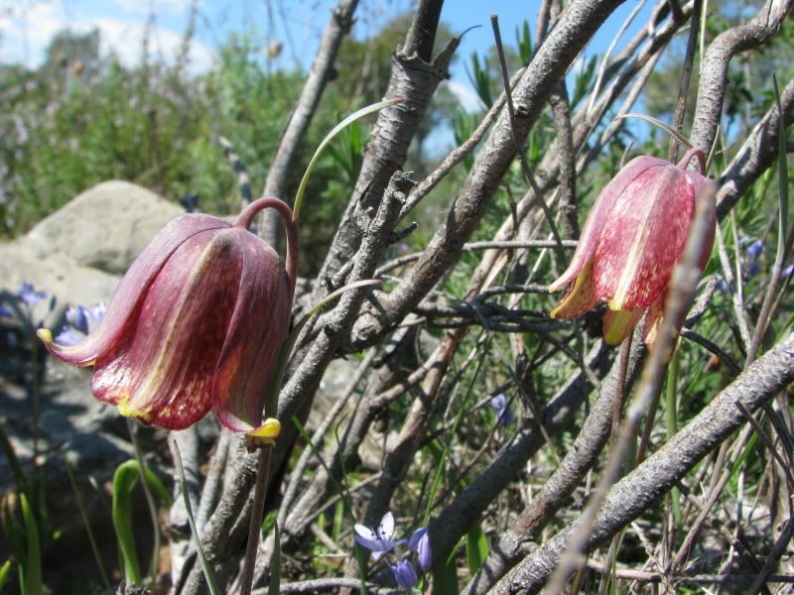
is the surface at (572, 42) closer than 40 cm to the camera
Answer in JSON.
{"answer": true}
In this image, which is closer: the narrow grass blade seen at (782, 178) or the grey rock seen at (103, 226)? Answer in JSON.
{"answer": "narrow grass blade"}
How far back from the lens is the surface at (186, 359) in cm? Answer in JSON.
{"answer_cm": 28.5}
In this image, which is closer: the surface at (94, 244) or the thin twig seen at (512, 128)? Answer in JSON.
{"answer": "thin twig seen at (512, 128)"}
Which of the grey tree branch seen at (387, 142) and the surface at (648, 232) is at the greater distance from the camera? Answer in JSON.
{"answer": "grey tree branch seen at (387, 142)"}
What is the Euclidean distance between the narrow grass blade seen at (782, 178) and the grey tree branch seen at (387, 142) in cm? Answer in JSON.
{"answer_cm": 11.9}
